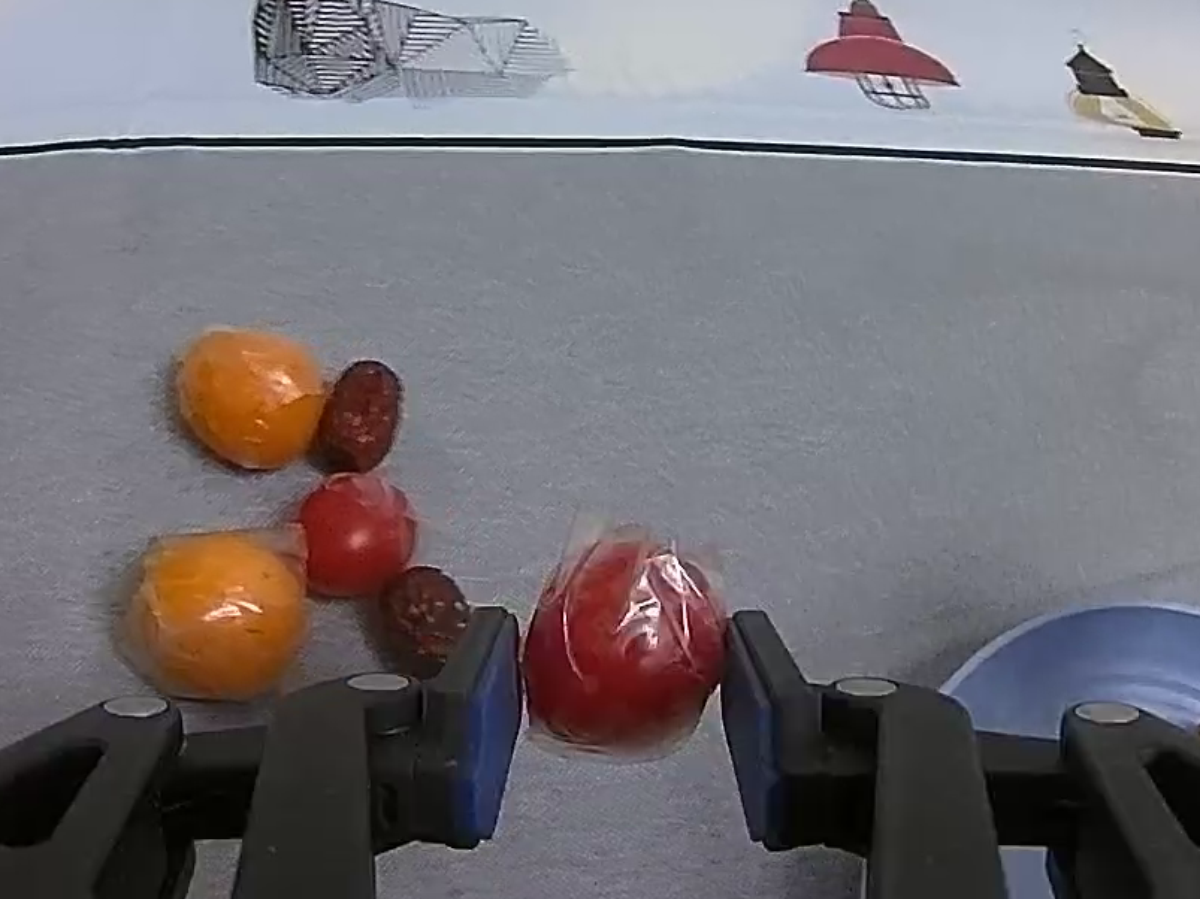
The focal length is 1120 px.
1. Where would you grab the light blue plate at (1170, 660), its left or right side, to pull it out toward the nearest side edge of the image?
right
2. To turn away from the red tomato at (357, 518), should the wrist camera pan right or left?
right
